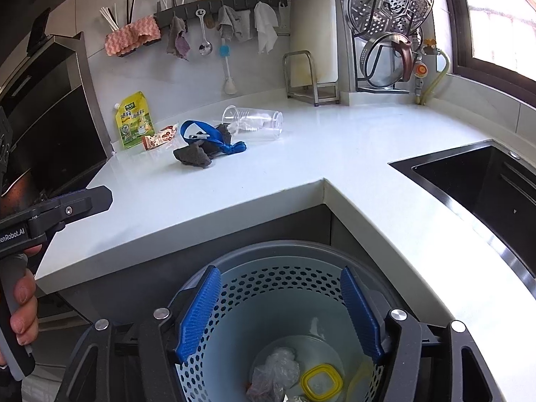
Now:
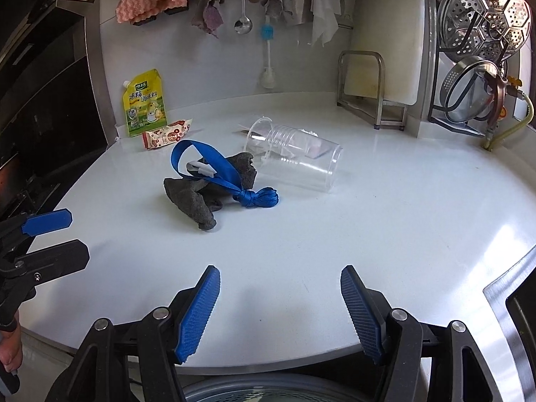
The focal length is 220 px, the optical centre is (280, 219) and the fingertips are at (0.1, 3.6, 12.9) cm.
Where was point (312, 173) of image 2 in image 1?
[265, 132]
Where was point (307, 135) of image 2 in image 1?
[261, 112]
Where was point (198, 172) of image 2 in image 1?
[197, 138]
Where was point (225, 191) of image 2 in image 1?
[214, 145]
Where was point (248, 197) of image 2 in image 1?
[228, 147]
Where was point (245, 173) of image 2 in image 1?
[225, 135]
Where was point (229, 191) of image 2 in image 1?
[217, 145]
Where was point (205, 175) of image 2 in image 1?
[201, 138]
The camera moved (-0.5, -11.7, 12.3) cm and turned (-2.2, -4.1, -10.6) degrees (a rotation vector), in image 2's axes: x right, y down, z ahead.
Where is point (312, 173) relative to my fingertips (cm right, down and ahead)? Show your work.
Match in image 1: (265, 132)
Lens distortion: too large to triangulate
Estimated depth ≈ 22.8 cm
Right of the camera ≈ 3.4 cm
Down from the camera ≈ -4.9 cm
From the fingertips = (right, down, depth) - fingertips = (3.4, -4.9, 22.8) - (0.1, 3.6, 12.9) = (3.3, -8.5, 9.9) cm
Would the fingertips close on that exact spot? no
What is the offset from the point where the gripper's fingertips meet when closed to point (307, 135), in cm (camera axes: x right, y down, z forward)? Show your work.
Match in image 1: (261, 112)
Lens distortion: too large to triangulate
Estimated depth ≈ 21.8 cm
Right of the camera ≈ 2.8 cm
Down from the camera ≈ -8.8 cm
From the fingertips = (right, down, depth) - fingertips = (2.8, -8.8, 21.8) - (0.1, 3.6, 12.9) = (2.7, -12.4, 8.9) cm
Would the fingertips close on that exact spot? no
